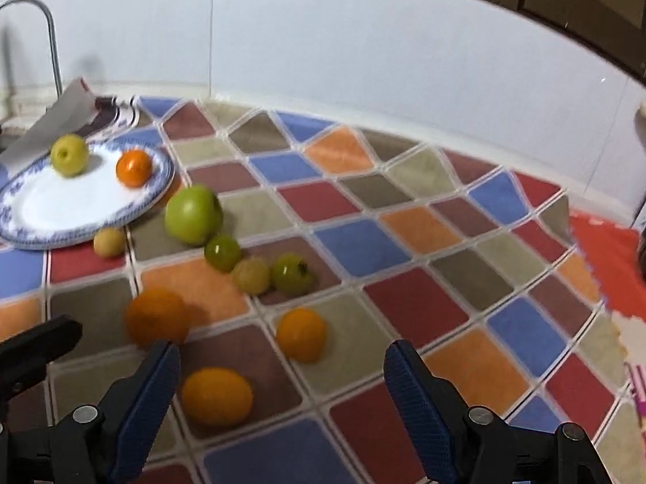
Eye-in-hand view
Would someone who claims the large green apple near [195, 209] lies left of the image centre be mistaken?
[A] yes
[B] no
Answer: B
To keep the large green apple near [195, 209] in the shot while discarding one half, left or right, which half goes?
[A] left
[B] right
Answer: B
Would a small pan to the right move the blue-patterned plate near [45, 209] closer to the edge of the picture?
[A] no
[B] yes
Answer: B
